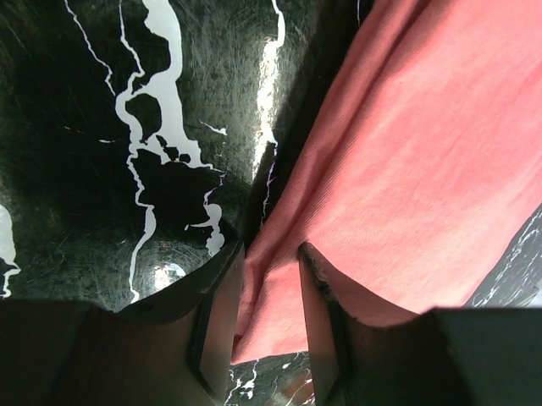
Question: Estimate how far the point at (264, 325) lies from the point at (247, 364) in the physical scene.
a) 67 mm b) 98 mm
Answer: a)

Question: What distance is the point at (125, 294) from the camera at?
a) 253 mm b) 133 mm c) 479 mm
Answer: b)

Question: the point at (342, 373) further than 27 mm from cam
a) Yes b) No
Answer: a)

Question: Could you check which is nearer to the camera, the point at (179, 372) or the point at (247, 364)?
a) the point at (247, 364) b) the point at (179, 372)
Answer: b)

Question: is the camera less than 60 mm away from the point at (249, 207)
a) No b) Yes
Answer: a)

